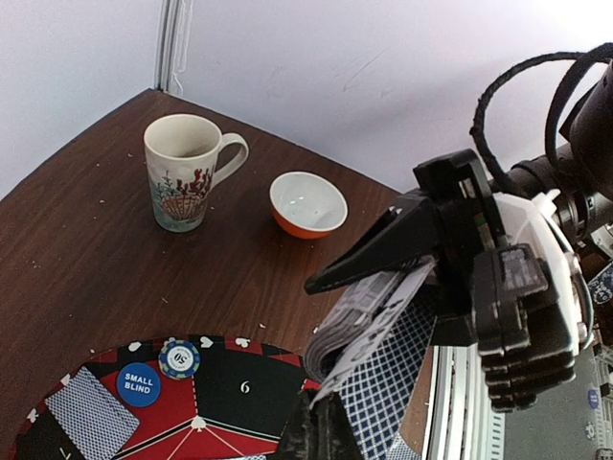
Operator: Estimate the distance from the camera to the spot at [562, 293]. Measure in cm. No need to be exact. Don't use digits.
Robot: Six centimetres
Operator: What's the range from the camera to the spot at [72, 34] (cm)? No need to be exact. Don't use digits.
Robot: Thirty-three centimetres
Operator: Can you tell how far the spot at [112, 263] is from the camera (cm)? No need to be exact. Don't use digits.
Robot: Thirty-five centimetres
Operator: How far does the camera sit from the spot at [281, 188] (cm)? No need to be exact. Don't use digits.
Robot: Forty-seven centimetres
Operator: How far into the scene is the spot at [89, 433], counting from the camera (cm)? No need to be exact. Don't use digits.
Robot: Twenty-three centimetres
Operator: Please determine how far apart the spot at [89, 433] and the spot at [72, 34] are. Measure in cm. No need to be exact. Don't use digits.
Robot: Fifty-five centimetres
